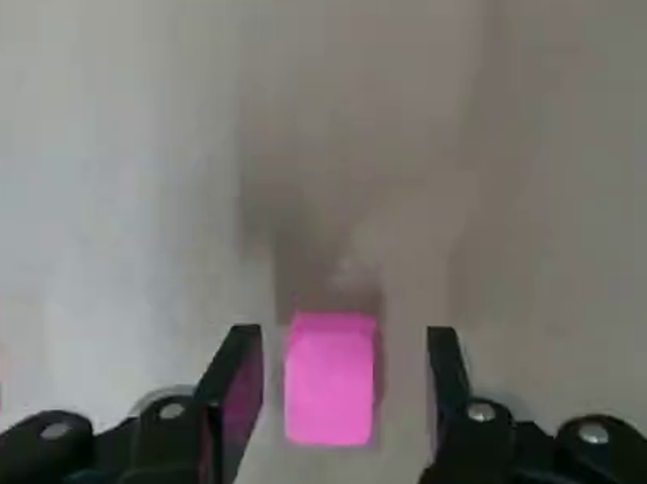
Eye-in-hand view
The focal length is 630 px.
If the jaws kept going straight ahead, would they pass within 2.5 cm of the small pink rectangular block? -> Yes.
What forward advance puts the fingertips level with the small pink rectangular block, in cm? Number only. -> 0.9
